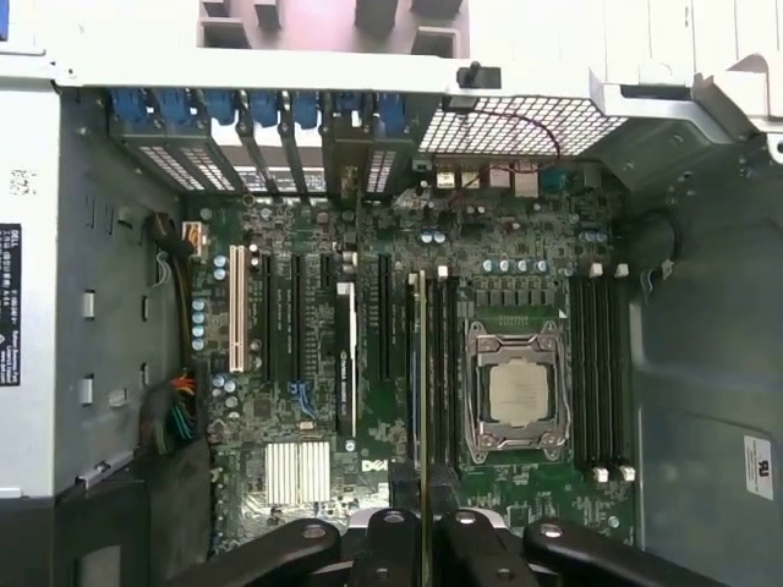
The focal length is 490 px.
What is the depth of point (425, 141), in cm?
30.2
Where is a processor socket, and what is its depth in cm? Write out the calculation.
Position in the image: (514, 390)
Edges: (516, 335), (516, 449)
Size in pixels = 449 - 335 = 114 px
True size: about 8.2 cm
Depth = focal length * true size / size in pixels = 490 * 8.2 / 114 = 35.2 cm
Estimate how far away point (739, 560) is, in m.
0.270
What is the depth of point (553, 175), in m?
0.357
